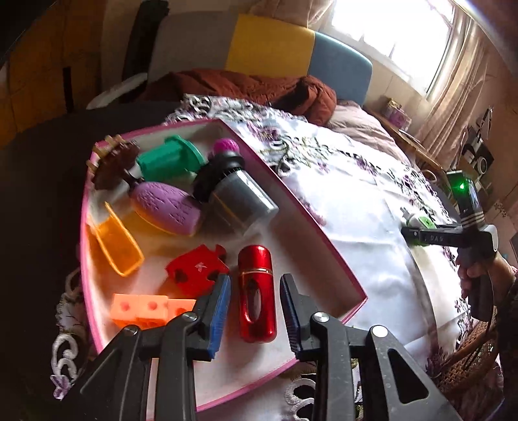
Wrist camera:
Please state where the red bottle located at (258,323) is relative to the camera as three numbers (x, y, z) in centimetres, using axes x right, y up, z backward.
(0.2, -6.1, -11.4)
